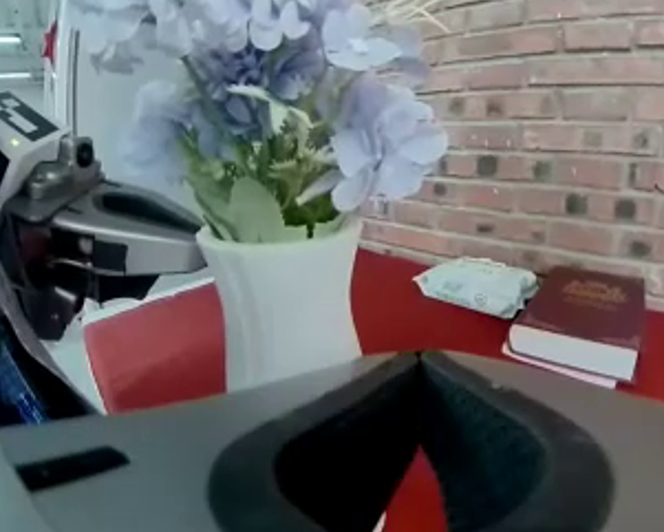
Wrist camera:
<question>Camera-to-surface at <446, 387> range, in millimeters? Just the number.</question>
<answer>96</answer>
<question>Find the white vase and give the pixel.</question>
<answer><285, 305></answer>
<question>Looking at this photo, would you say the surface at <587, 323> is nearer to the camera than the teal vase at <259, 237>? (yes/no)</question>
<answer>not in the image</answer>
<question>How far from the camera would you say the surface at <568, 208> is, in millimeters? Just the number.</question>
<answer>470</answer>
